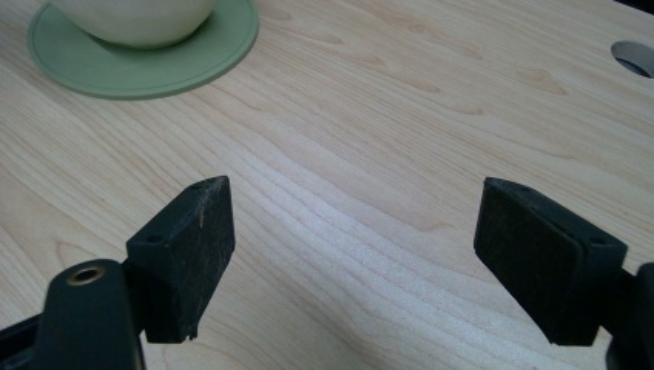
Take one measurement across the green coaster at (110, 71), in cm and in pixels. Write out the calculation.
Physical size ≈ 14.4 cm
Opposite edges: (31, 52), (250, 48)
Size in pixels = √((250 - 31)² + (52 - 48)²) = 219 px
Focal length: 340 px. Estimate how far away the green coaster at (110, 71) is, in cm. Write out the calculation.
Depth = focal length × physical size / size in pixels = 340 × 14.4 / 219 = 22.4 cm
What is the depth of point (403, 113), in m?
0.225
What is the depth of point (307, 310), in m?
0.155
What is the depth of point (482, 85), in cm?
24.7
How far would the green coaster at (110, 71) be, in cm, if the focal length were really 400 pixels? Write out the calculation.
Depth = focal length × physical size / size in pixels = 400 × 14.4 / 219 = 26.3 cm
